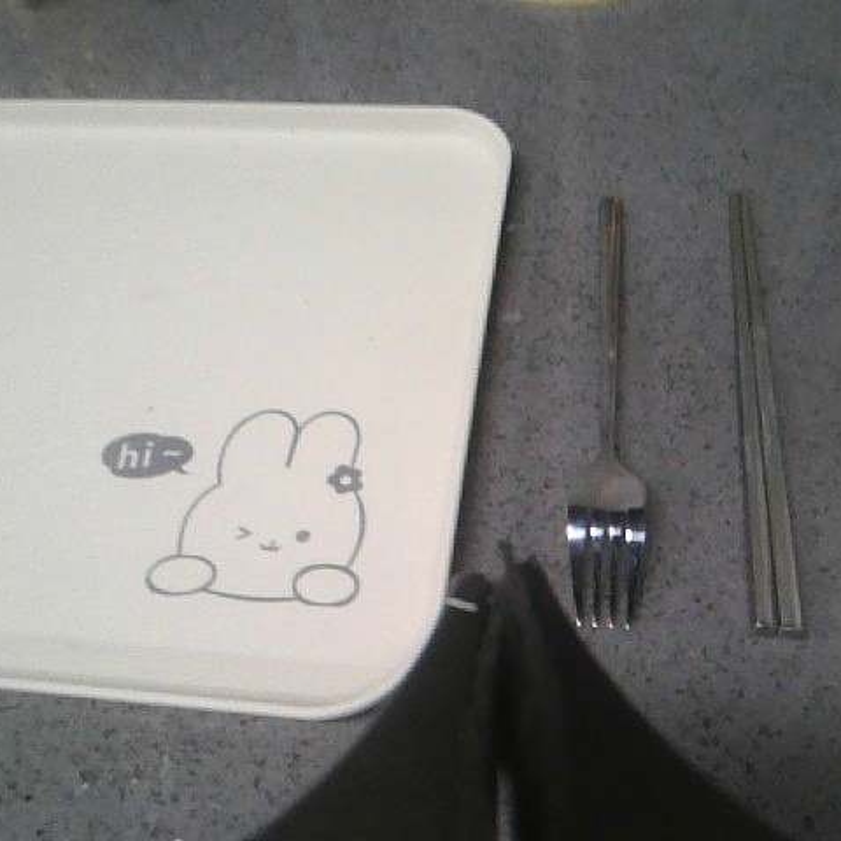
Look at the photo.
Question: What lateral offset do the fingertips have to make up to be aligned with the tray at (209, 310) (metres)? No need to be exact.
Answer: Just about 0.11 m to the left.

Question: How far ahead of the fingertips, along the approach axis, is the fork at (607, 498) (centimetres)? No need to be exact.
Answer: Looks like 15 cm.

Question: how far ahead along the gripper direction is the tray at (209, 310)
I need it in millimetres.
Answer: Roughly 229 mm.

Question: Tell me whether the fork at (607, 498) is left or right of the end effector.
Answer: Right, judging by the image.

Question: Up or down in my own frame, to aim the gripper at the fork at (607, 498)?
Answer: The gripper should go down.

